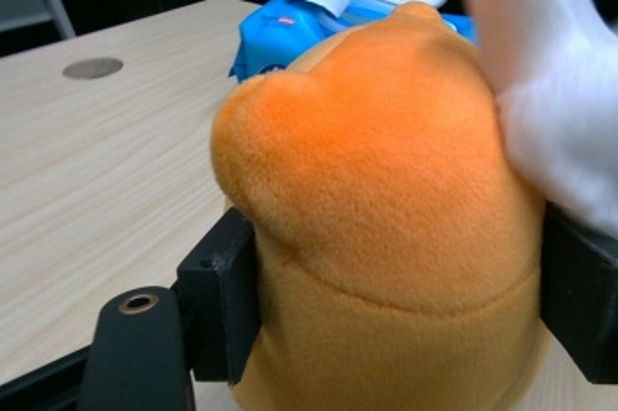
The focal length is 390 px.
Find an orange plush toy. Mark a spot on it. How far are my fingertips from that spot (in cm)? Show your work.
Where the fingertips would meet: at (395, 222), depth ≈ 11.4 cm
Orange plush toy: at (392, 209), depth ≈ 6.5 cm
Ahead = object depth − fingertip depth = 6.5 − 11.4 = -4.9 cm
Right of the fingertips ≈ -0.5 cm
Down from the fingertips ≈ -0.5 cm
Straight-line distance = √(ahead² + right² + down²) = √((-4.9)² + (-0.5)² + (-0.5)²) = 5.0 cm
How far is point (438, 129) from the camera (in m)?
0.07
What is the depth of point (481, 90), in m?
0.07
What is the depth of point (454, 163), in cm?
6.6
